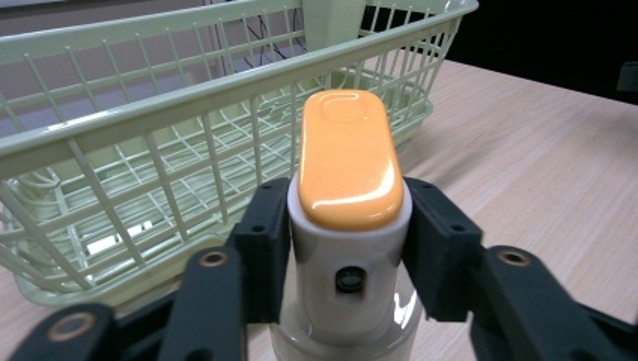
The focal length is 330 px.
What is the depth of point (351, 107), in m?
0.109
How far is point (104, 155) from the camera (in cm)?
32.7
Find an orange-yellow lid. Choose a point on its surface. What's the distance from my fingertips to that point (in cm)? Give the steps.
Where the fingertips would meet: pixel (346, 202), depth ≈ 11.4 cm
Orange-yellow lid: pixel (351, 181), depth ≈ 8.3 cm
Ahead = object depth − fingertip depth = 8.3 − 11.4 = -3.1 cm
Right of the fingertips ≈ -0.1 cm
Down from the fingertips ≈ -0.7 cm
Distance = √(ahead² + right² + down²) = √((-3.1)² + (-0.1)² + (-0.7)²) = 3.2 cm
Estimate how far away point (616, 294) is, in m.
0.229
